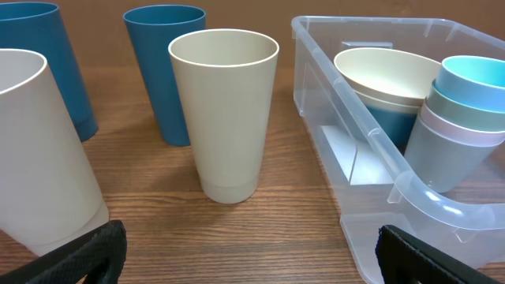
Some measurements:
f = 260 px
What left-right and up-down translation of the end effector aligns it with the light blue cup @ (476, 89), leaving depth alone? In metres, please.
right 0.188, then up 0.019
How far should I advance the hand so its fingertips are level with the bowl @ (391, 74)? In metres, please.
0.354
Q: in the end effector's frame, how should the end effector translate to align with the dark blue cup @ (170, 24)? In metres, please.
left 0.082, then up 0.066
how far is the dark blue cup @ (170, 24) in front of gripper along the direction its pointing
In metres, please.
0.208
